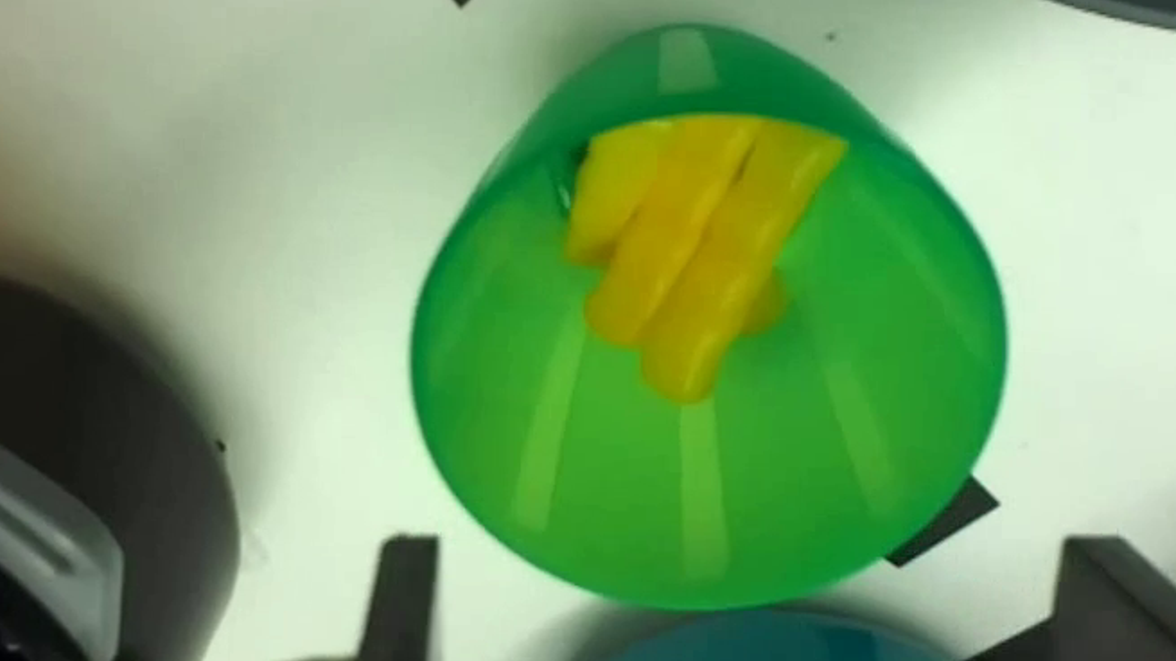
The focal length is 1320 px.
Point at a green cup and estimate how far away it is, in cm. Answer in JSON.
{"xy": [720, 502], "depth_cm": 21.0}
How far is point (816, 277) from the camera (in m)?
0.227
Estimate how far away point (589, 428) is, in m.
0.216
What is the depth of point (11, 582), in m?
0.203
